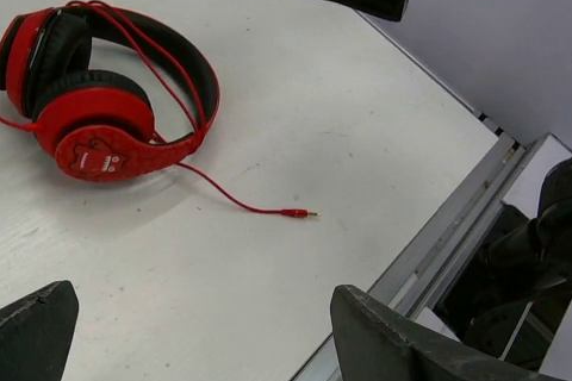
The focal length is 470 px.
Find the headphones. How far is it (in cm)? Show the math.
Location: (91, 117)
Edge pixels: (0, 41), (201, 142)
Apparent span = √((201 - 0)² + (142 - 41)²) = 225 px
Real span ≈ 16.9 cm
Depth = focal length × real span / apparent span = 470 × 16.9 / 225 = 35.3 cm
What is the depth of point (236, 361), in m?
0.348
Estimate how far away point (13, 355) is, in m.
0.107
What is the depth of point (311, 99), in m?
0.524
